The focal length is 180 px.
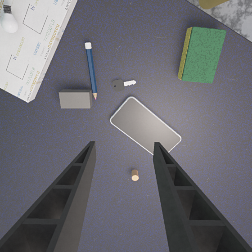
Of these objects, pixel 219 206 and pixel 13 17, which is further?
pixel 219 206

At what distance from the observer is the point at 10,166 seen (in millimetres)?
444

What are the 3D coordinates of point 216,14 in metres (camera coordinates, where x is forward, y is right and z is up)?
(0.911, 0.447, 0.547)

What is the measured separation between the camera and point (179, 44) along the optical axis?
1.113ft

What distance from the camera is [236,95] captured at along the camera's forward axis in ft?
1.24

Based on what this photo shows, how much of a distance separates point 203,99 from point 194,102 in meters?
0.02

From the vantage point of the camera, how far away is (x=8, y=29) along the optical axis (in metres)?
0.28

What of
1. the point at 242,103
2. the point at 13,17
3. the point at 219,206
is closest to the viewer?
the point at 13,17

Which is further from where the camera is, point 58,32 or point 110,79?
point 110,79

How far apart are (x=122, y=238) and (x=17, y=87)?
1.612 feet

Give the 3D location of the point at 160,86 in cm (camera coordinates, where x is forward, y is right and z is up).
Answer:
(37.0, 6.9, 7.8)

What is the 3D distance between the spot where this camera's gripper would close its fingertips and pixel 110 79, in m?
0.28

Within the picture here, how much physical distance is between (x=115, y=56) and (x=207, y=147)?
28.4 cm

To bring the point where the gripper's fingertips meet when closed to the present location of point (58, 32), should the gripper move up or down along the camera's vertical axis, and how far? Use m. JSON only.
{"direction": "up", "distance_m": 0.169}

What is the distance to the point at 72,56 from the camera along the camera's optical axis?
0.35 metres

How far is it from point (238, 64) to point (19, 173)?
540 millimetres

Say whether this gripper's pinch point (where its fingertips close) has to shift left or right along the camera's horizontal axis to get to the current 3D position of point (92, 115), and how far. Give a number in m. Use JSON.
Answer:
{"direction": "left", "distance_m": 0.071}

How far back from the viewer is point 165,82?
14.42 inches

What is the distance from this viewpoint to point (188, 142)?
421 mm

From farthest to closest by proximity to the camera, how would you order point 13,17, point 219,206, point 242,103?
point 219,206 > point 242,103 > point 13,17

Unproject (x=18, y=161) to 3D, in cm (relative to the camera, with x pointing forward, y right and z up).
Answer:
(43.8, -25.4, -8.4)

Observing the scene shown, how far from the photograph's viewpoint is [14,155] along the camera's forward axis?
1.418 ft

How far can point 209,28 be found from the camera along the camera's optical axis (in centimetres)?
30.0

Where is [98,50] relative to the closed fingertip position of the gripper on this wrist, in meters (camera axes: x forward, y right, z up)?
(0.240, -0.051, 0.153)

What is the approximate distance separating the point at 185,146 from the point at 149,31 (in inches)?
9.98

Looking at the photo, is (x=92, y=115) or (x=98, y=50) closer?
(x=98, y=50)

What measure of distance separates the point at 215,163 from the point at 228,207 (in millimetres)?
156
